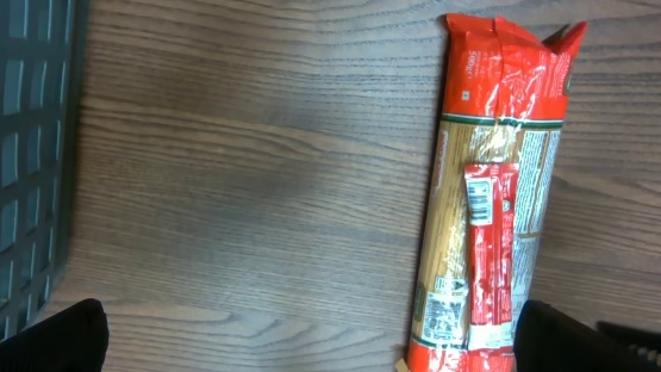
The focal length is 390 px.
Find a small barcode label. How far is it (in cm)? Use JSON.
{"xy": [479, 184], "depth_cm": 27.0}
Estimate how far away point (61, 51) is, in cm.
23.4
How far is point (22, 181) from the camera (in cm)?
21.4
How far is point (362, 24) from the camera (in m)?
0.268
